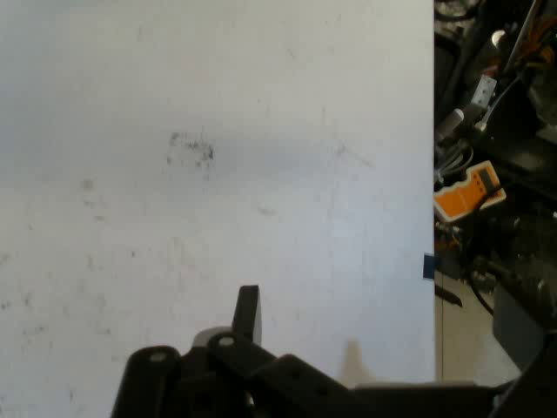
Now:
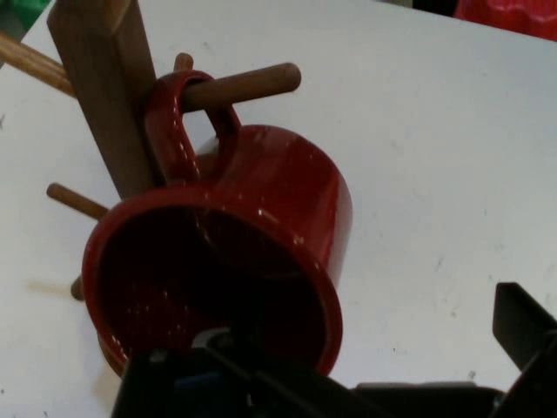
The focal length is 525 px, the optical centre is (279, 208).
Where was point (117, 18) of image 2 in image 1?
out of view
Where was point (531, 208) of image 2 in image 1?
out of view
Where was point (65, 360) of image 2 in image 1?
out of view
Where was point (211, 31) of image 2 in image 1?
out of view
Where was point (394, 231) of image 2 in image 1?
out of view
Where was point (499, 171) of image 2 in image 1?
out of view
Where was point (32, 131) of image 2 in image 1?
out of view
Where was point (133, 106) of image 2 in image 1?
out of view
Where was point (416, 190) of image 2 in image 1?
out of view
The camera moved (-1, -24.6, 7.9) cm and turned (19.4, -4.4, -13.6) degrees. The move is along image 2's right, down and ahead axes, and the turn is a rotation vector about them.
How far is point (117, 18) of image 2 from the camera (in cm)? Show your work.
In image 1: out of view, so can't triangulate
Estimated depth ≈ 16.8 cm
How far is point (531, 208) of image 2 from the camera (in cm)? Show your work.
In image 1: out of view, so can't triangulate
Estimated depth ≈ 50.6 cm
